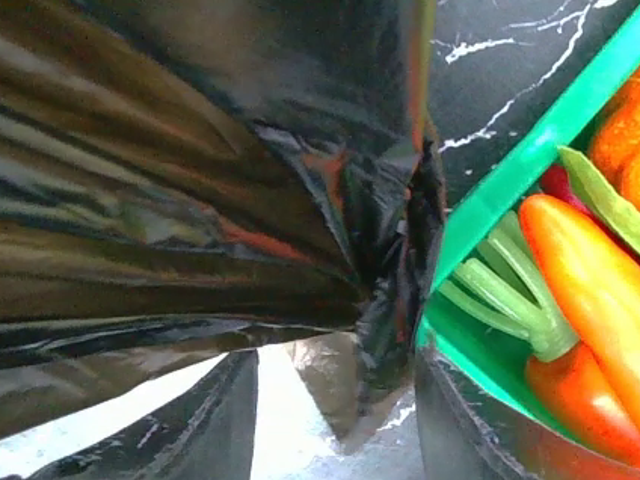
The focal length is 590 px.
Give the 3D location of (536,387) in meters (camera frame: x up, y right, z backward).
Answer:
(-0.053, 0.079, -0.208)

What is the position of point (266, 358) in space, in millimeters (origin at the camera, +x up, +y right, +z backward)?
(-50, -22, -247)

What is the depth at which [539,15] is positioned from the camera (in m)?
0.24

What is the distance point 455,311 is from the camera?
21.7 centimetres

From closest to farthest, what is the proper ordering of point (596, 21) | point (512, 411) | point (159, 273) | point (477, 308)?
point (512, 411) → point (159, 273) → point (477, 308) → point (596, 21)

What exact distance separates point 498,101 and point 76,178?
160mm

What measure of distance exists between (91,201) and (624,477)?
15.5 cm

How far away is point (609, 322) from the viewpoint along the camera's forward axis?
17.0 centimetres

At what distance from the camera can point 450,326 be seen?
20.6 centimetres

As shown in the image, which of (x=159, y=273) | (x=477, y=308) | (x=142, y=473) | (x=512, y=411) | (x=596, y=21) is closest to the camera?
(x=142, y=473)

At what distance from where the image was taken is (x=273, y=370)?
247 mm

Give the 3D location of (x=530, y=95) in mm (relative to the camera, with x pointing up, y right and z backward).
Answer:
(57, 84, -237)

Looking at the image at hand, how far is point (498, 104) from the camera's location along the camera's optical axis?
0.24m

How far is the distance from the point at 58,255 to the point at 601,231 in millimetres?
160

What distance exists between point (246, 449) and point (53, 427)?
0.535ft

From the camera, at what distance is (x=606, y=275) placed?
0.17m

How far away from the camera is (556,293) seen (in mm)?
180

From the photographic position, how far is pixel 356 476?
0.805ft

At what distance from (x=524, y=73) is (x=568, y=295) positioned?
10.3 centimetres

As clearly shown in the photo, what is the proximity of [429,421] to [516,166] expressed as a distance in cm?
8.7

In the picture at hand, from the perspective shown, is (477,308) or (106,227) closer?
(106,227)

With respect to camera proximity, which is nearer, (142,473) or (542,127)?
(142,473)

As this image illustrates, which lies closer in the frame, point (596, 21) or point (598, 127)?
point (598, 127)
